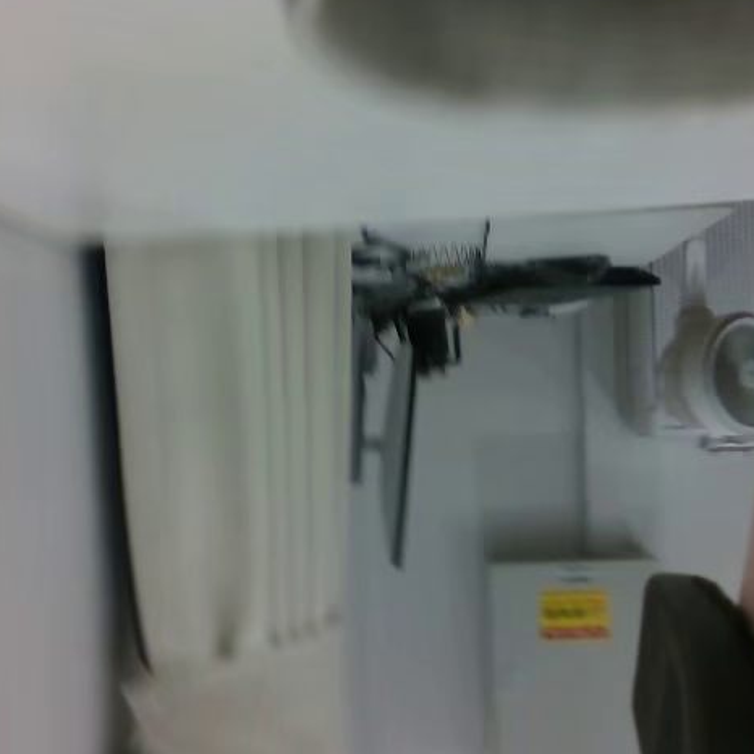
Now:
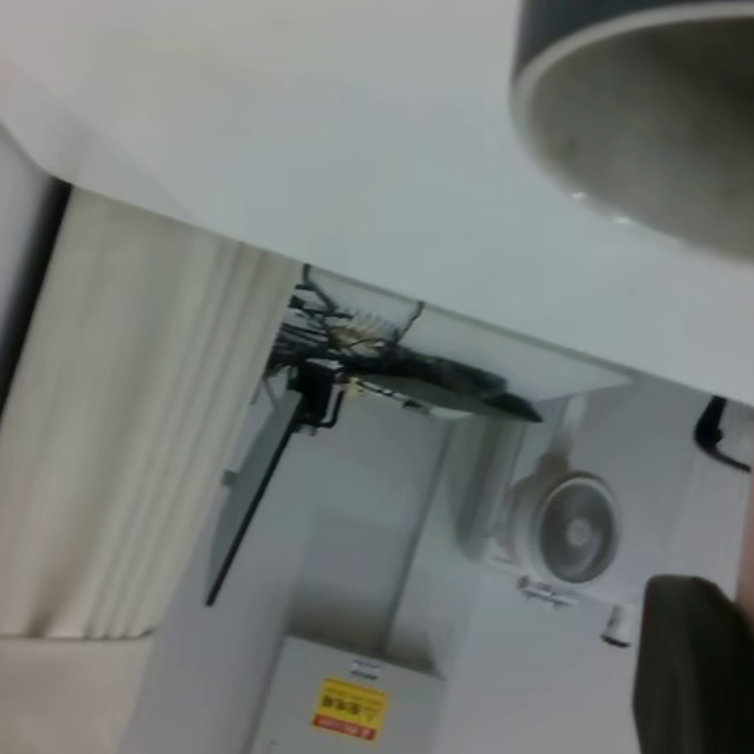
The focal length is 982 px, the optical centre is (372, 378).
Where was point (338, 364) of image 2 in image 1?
[440, 301]
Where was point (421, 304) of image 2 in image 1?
[487, 219]
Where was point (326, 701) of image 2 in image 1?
[548, 613]
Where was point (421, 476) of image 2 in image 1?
[565, 374]
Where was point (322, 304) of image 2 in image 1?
[396, 255]
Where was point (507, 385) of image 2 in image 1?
[609, 261]
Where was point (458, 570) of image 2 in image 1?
[633, 451]
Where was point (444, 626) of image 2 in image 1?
[638, 510]
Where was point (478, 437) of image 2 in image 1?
[607, 319]
